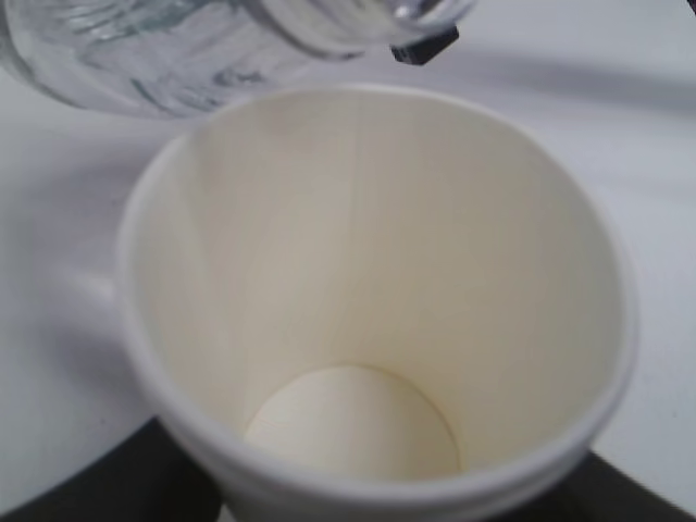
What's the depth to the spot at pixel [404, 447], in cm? 15.2 cm
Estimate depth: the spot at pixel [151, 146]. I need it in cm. 27.9 cm
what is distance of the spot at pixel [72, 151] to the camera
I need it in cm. 27.1 cm
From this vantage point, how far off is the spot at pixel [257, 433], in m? 0.153 m
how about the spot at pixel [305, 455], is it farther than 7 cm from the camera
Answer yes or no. yes
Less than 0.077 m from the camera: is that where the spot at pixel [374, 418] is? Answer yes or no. no
